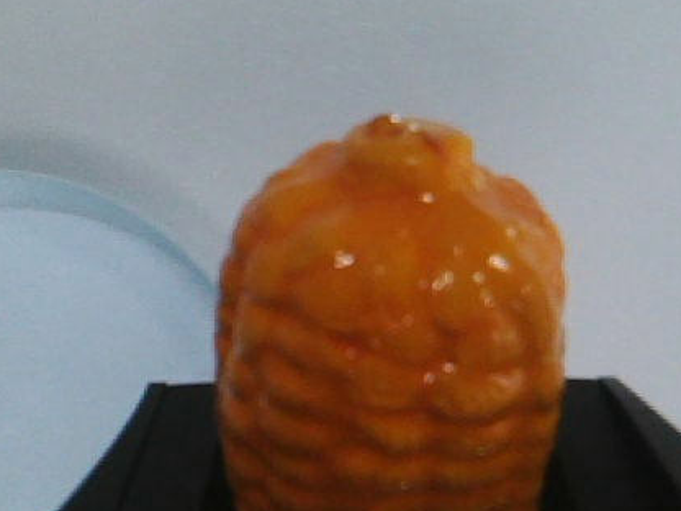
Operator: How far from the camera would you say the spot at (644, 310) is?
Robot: Approximately 27.7 cm.
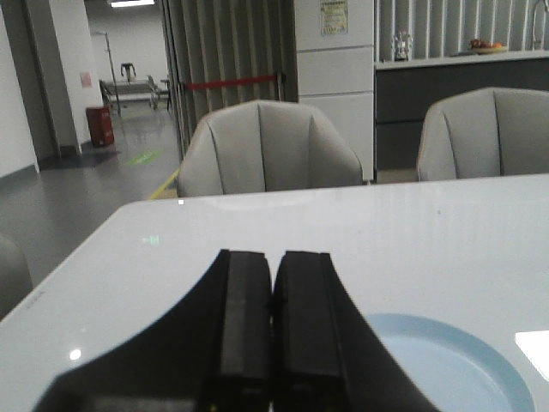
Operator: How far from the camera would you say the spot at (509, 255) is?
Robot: Approximately 56.8 cm.
